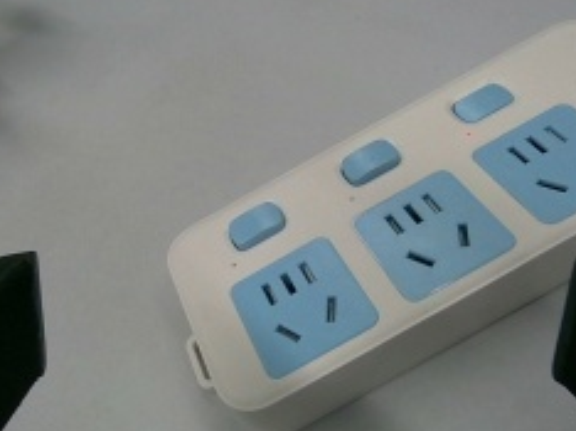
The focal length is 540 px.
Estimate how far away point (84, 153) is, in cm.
28.0
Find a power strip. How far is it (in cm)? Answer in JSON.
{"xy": [532, 168], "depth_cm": 15.2}
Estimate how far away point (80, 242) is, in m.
0.24
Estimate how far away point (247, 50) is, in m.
0.28
